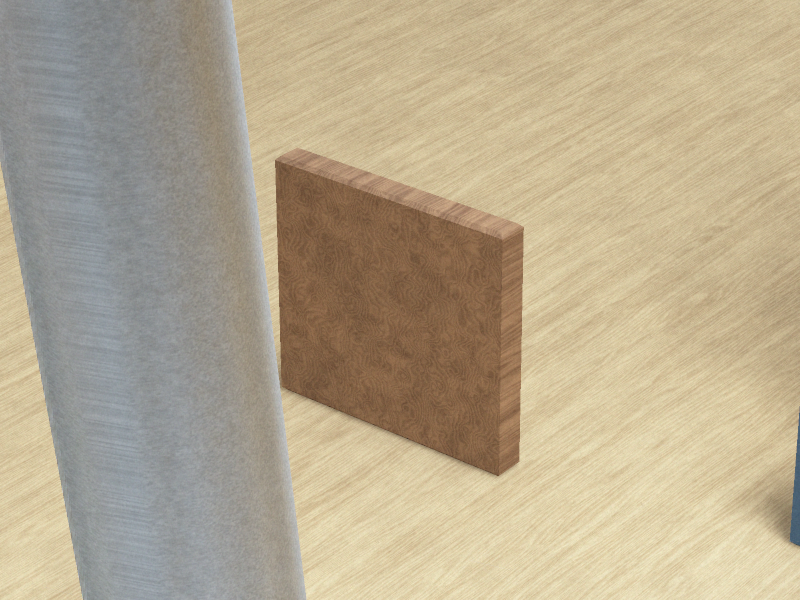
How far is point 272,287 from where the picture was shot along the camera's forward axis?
284.5 cm

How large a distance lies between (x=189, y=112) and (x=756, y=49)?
2882 mm

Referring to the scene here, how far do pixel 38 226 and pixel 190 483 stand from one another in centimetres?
7.4

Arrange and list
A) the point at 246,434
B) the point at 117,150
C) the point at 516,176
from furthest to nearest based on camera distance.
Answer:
the point at 516,176, the point at 246,434, the point at 117,150

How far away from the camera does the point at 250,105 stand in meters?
3.26

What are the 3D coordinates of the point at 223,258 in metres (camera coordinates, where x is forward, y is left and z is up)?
(0.601, 0.039, 0.009)

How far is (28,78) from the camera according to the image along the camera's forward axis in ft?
1.86

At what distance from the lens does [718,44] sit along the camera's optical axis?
3.42 meters

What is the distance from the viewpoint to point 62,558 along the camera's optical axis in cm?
239.4

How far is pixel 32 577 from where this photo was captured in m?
2.37

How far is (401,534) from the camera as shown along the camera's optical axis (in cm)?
242.6

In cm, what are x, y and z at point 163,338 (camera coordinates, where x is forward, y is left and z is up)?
(60.3, 5.2, -0.9)

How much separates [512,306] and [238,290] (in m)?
1.83

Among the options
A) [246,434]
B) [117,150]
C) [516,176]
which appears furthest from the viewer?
[516,176]

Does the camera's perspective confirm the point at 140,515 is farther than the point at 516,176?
No

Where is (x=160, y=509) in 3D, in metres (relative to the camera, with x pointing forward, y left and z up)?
(0.631, 0.056, -0.049)

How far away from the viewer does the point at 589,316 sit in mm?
2785

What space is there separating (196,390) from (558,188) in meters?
2.45

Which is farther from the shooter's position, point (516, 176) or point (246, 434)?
point (516, 176)

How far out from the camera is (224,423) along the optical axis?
0.62 meters

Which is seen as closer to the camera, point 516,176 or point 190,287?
point 190,287

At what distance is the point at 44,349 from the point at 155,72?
8.4 cm
